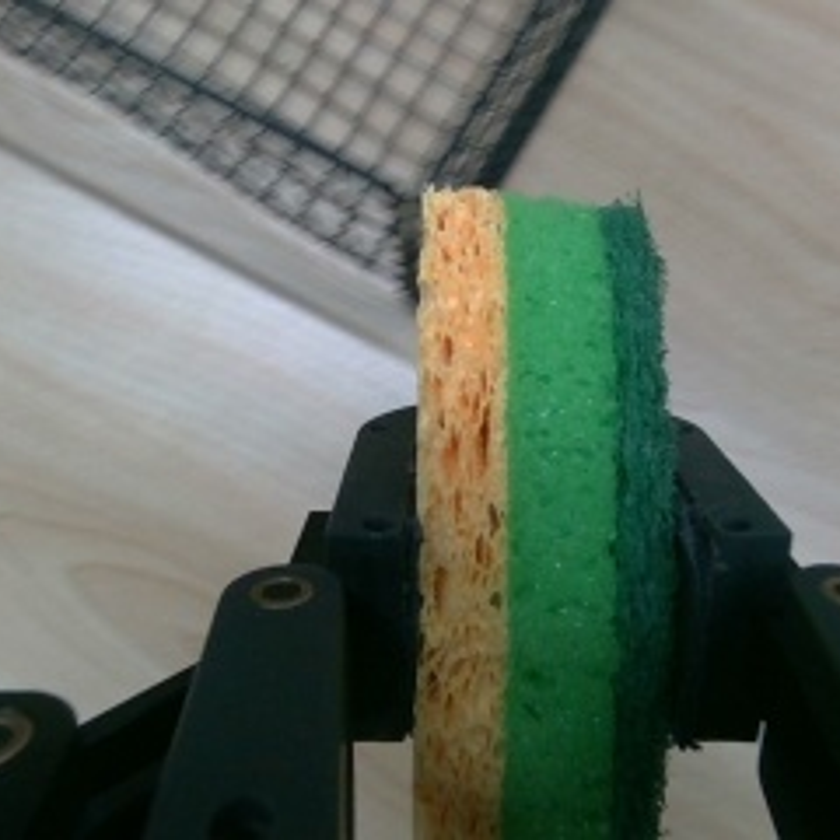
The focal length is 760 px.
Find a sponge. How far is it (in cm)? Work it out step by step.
Pixel: (540, 425)
Endpoints: (420, 512), (665, 515)
Apparent size = √((665 - 420)² + (515 - 512)²) = 245 px
Actual size ≈ 2.5 cm
Depth = focal length × actual size / apparent size = 760 × 2.5 / 245 = 7.8 cm
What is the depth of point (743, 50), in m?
0.25
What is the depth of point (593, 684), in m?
0.07
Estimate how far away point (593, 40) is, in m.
0.25
